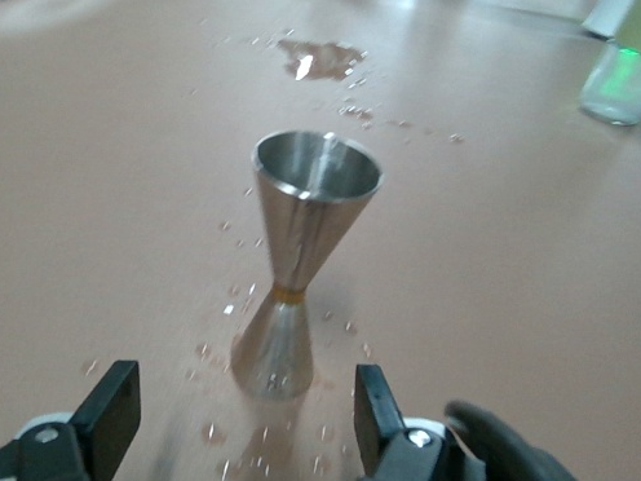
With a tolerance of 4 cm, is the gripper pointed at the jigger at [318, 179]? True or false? False.
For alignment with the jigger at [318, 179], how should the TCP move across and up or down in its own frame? Right: 2.6 cm, then up: 7.1 cm.
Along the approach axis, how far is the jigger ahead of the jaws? 3.7 cm.
